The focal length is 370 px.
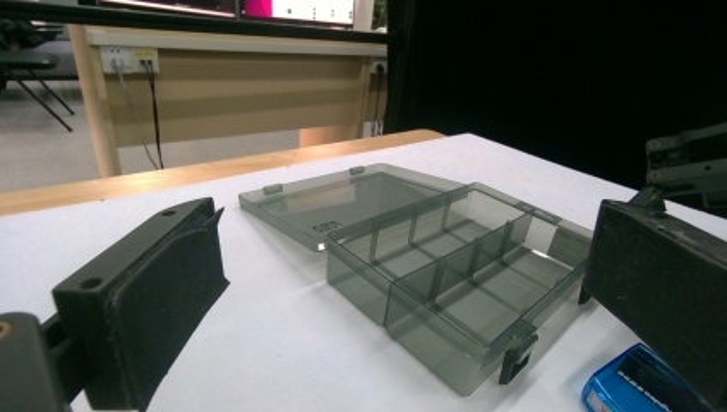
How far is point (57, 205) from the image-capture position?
0.368 meters

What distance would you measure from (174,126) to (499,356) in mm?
1531

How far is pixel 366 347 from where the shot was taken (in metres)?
0.233

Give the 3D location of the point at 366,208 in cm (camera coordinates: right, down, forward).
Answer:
(0.2, 0.2, 39.2)

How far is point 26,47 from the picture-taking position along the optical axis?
278.6cm

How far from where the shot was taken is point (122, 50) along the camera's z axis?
1.248m

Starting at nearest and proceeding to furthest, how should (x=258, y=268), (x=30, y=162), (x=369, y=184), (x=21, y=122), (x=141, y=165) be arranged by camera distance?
(x=258, y=268) → (x=369, y=184) → (x=141, y=165) → (x=30, y=162) → (x=21, y=122)

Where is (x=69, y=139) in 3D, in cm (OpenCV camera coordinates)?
(-180.9, -40.8, 226.8)

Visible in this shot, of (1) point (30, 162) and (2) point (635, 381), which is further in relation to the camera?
(1) point (30, 162)

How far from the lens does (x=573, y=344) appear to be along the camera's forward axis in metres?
0.251

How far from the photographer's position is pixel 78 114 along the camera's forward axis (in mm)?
2743

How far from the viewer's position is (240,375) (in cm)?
20.8

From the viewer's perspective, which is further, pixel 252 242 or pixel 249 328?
pixel 252 242

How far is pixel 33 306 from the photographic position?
0.239m

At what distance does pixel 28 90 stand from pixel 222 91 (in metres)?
2.288

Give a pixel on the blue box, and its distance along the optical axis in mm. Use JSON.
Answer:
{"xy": [633, 388], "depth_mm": 202}

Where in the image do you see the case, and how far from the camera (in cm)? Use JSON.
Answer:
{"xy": [446, 265], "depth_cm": 26.8}

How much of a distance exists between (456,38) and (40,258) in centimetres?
119.7

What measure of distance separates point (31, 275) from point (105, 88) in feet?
4.212
